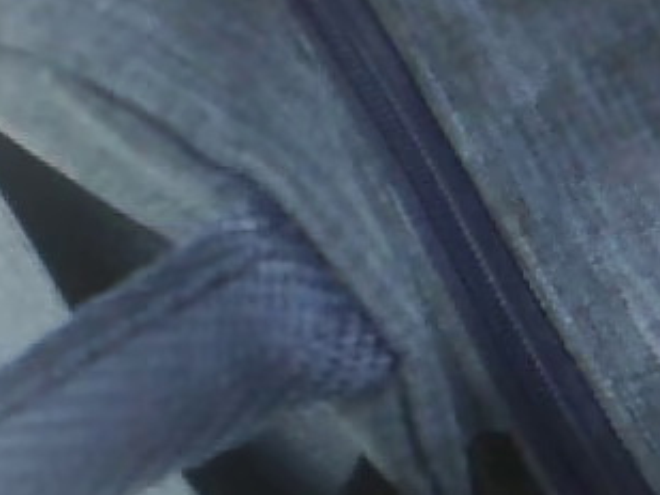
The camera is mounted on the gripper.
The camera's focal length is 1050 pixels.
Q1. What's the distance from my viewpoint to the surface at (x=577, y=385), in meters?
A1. Roughly 0.095 m.

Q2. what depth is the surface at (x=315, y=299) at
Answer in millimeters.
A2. Roughly 96 mm.

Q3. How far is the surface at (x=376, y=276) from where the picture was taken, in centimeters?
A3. Roughly 9.7 cm.

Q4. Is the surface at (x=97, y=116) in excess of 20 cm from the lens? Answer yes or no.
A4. No.

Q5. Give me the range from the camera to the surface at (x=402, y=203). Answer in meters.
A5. Roughly 0.098 m.

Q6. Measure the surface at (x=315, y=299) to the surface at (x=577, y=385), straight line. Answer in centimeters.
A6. Roughly 2.5 cm.

